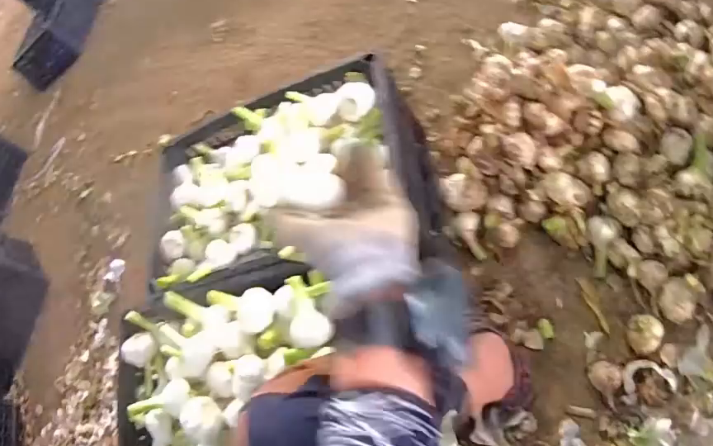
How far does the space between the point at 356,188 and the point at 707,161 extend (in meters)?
0.537

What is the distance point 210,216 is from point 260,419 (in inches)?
18.88

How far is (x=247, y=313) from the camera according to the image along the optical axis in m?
0.650

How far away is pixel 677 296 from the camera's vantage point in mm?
590

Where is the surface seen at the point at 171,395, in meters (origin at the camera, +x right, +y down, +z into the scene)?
(-0.272, 0.232, 0.660)

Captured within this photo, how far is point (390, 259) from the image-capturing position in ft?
1.190

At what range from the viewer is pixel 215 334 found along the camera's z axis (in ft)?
2.135

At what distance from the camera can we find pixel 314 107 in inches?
28.46

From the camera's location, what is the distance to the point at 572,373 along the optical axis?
657 mm

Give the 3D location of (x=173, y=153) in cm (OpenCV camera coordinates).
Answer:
(-34.5, -13.6, 90.9)

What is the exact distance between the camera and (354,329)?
34.4cm

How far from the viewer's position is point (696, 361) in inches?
21.81

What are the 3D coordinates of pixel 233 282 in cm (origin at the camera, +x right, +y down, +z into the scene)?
(-16.8, 7.6, 67.2)

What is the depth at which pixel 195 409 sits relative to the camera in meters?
0.595
